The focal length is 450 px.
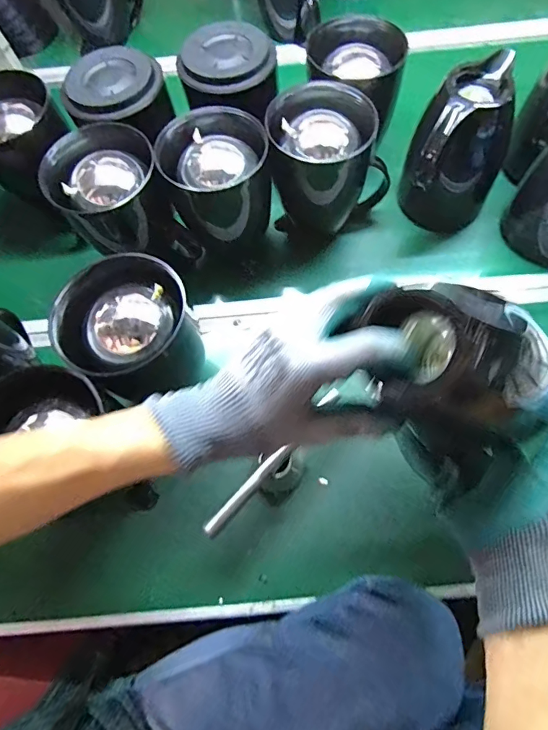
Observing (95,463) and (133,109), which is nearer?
(95,463)

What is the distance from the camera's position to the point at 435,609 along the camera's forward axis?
396 millimetres

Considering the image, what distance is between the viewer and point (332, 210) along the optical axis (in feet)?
1.997

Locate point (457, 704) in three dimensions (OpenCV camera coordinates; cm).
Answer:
(14.9, 27.2, 38.5)

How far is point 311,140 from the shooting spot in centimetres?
52.8

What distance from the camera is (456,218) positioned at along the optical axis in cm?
63.3

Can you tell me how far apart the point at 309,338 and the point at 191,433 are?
99 millimetres

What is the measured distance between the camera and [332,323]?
293 mm

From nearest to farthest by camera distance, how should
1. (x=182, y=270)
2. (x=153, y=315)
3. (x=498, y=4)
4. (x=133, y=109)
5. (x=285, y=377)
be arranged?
(x=285, y=377)
(x=153, y=315)
(x=133, y=109)
(x=182, y=270)
(x=498, y=4)

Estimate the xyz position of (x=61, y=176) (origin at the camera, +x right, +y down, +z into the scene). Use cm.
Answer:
(-25.5, -22.8, 53.1)

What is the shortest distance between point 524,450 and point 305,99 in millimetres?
449

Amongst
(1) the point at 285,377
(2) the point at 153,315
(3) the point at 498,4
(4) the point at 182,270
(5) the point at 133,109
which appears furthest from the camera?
(3) the point at 498,4

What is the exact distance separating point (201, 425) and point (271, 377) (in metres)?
0.058

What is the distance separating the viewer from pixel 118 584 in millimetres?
536

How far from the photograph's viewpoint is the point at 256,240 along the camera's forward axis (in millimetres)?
616

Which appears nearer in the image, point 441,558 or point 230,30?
point 441,558

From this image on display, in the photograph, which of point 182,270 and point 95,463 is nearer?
point 95,463

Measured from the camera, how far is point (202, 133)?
0.525 metres

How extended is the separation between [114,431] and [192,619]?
0.303 m

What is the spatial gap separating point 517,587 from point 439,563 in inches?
7.44

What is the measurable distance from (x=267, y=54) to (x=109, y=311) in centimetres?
37.4

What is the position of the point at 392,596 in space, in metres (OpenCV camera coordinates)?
(0.105, 0.200, 0.410)

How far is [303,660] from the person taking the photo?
1.300ft
